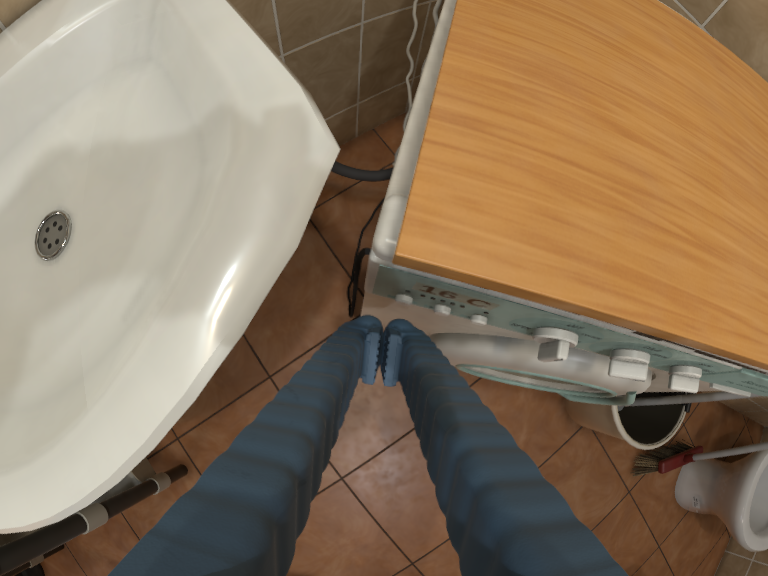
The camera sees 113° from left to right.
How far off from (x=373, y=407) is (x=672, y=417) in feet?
2.740

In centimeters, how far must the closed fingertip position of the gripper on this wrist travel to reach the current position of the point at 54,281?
34.8

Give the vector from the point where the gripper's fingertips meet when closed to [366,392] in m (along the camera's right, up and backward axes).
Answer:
(-0.046, -0.235, -0.724)

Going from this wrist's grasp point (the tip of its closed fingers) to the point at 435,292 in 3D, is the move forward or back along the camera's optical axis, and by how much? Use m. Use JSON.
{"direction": "back", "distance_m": 0.024}

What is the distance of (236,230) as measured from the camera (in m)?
0.217

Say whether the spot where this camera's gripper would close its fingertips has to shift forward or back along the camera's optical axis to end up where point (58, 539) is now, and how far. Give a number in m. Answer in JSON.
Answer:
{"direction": "forward", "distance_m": 0.062}

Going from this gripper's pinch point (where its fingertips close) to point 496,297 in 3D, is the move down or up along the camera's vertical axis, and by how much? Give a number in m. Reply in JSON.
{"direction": "up", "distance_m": 0.041}

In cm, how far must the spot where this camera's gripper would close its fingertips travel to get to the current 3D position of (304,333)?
77.9

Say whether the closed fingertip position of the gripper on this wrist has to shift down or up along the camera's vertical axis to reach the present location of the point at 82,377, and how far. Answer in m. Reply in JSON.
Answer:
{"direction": "down", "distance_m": 0.028}

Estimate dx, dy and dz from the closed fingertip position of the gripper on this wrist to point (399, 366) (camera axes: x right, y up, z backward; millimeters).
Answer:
(12, -7, 34)

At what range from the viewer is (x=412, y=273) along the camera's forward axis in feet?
0.825

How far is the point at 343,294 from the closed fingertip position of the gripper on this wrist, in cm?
78.6

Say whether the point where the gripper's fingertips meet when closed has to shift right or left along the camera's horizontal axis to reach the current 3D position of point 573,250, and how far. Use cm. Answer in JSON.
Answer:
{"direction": "right", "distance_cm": 11.6}

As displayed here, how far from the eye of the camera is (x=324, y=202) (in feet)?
3.719

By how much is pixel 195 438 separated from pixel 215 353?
948 mm

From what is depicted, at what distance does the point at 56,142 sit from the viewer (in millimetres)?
321

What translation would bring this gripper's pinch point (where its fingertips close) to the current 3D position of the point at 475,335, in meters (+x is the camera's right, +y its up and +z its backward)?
(0.117, -0.012, -0.178)

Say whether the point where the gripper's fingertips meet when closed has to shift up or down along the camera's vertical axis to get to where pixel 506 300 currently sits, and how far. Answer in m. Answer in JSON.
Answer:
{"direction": "up", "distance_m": 0.039}

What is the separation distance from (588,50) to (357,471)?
1.032 meters

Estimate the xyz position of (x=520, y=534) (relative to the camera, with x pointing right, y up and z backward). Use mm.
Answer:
(29, -53, -68)
